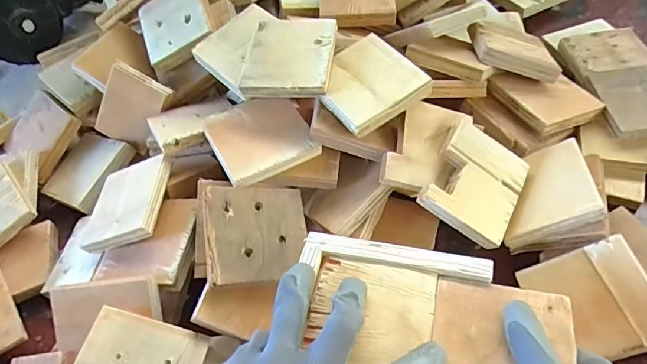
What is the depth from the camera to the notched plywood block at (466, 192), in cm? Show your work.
Edge pixels: (498, 141), (455, 229)
Actual span parallel to the image plane ≈ 9.0 cm
Span in the image = sqrt((498 - 455)^2 + (229 - 141)^2) = 98 px
Focal length ≈ 460 px
Distance = focal length * actual span / span in the image = 460 * 9.0 / 98 = 42.2 cm
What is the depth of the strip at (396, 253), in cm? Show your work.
Edge pixels: (301, 250), (492, 277)
Actual span parallel to the image plane ≈ 14.8 cm
Span in the image = sqrt((492 - 301)^2 + (277 - 250)^2) = 193 px
Distance = focal length * actual span / span in the image = 460 * 14.8 / 193 = 35.3 cm
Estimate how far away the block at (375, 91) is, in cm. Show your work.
Edge pixels: (338, 119), (403, 55)
Actual span parallel to the image plane ≈ 8.8 cm
Span in the image = sqrt((403 - 338)^2 + (119 - 55)^2) = 91 px
Distance = focal length * actual span / span in the image = 460 * 8.8 / 91 = 44.5 cm
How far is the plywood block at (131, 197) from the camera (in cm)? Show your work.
Edge pixels: (170, 158), (83, 249)
Actual span parallel to the image plane ≈ 12.5 cm
Span in the image = sqrt((170 - 83)^2 + (249 - 158)^2) = 126 px
Distance = focal length * actual span / span in the image = 460 * 12.5 / 126 = 45.6 cm
